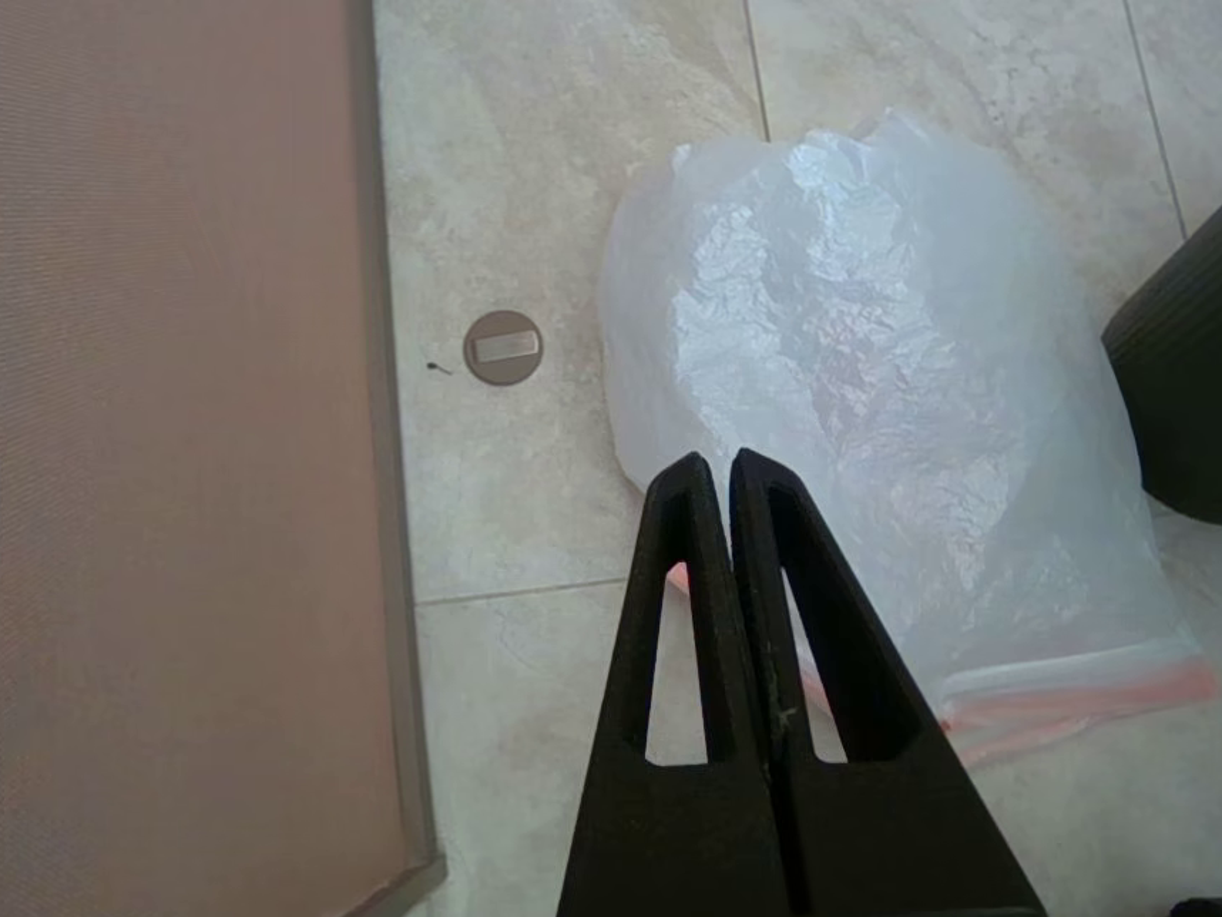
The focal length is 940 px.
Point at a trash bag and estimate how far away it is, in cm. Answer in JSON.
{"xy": [850, 329], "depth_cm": 53.9}
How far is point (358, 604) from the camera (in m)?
0.54
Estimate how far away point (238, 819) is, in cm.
38.2
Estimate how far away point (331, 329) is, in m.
0.56
